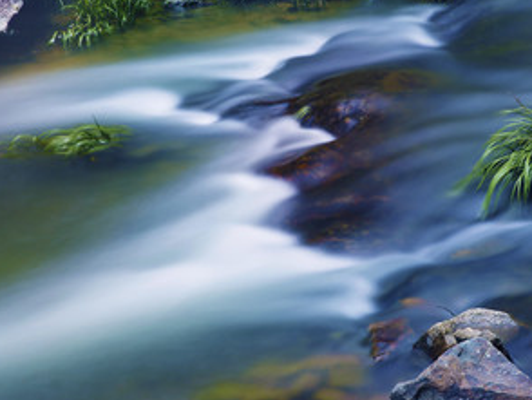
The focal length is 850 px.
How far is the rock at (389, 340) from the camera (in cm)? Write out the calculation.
Opposite edges: (381, 321), (380, 359)
Real size ≈ 16.1 cm
Size in the image = √((381 − 380)² + (359 − 321)²) = 38 px
Depth = focal length × real size ÷ size in the image = 850 × 16.1 ÷ 38 = 360.1 cm
